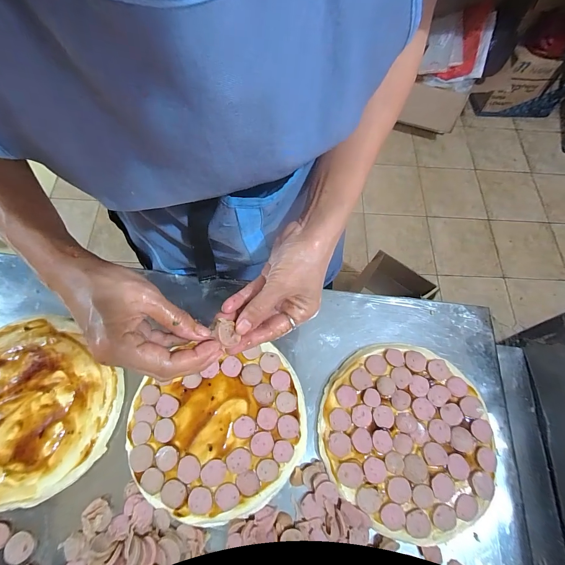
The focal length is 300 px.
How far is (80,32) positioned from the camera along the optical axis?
122mm

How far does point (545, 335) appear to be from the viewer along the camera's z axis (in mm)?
381

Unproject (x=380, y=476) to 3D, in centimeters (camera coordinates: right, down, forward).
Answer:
(10.6, 20.9, 32.5)

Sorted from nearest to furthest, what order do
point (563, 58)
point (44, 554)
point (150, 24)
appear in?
1. point (150, 24)
2. point (44, 554)
3. point (563, 58)

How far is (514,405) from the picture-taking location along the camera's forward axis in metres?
0.39

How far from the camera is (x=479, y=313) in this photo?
42.3cm

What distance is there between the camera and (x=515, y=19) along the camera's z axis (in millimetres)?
1482

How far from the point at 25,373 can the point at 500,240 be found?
1724mm

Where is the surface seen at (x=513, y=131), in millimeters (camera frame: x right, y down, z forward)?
(1298, -848, 1695)

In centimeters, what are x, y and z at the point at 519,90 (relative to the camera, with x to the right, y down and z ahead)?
(128.9, -104.5, 164.2)

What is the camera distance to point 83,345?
36.9 cm

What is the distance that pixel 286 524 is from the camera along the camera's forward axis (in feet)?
1.05

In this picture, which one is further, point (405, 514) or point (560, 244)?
point (560, 244)

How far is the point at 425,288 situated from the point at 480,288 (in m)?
0.47

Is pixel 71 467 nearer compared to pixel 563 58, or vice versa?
pixel 71 467

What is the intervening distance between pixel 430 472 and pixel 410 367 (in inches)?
4.36

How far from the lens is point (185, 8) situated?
0.11 meters

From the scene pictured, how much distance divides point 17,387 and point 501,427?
57.6 centimetres

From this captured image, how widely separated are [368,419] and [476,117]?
204.2cm

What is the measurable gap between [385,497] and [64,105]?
1.383 ft

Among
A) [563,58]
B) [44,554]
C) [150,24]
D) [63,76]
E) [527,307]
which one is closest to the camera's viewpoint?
[150,24]

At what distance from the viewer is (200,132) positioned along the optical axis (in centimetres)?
16.4
